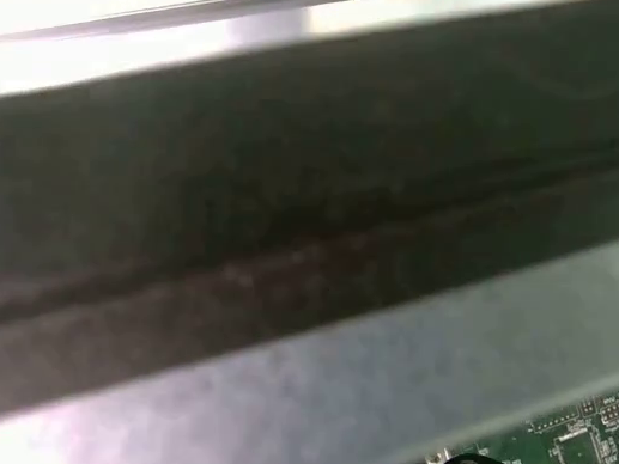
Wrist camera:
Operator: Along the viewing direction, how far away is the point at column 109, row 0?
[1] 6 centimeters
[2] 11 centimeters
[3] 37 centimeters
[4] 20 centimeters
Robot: [4]
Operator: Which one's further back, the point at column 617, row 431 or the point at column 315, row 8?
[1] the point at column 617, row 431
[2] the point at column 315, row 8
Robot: [2]
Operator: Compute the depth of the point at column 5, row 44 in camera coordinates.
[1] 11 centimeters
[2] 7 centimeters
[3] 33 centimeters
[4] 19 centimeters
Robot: [4]
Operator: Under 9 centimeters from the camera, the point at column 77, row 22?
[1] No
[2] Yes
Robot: [1]
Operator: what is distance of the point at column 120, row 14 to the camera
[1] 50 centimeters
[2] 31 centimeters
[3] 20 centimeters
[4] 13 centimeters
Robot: [3]
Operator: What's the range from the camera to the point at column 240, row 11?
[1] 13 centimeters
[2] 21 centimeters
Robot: [2]
